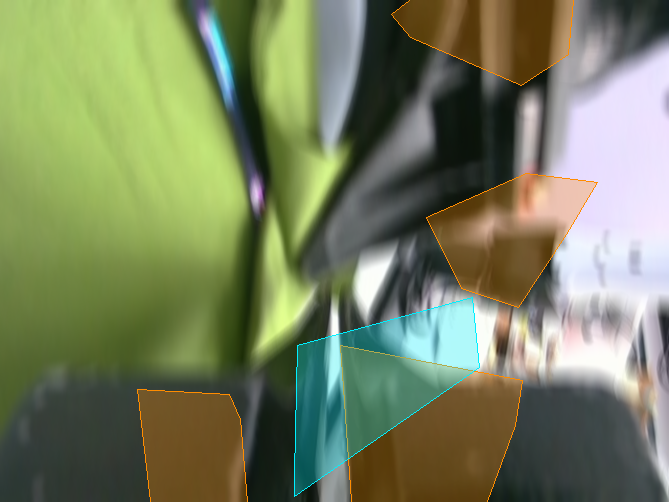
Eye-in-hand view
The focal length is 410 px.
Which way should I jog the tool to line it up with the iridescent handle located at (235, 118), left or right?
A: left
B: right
A
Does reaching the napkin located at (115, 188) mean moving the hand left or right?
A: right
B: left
B
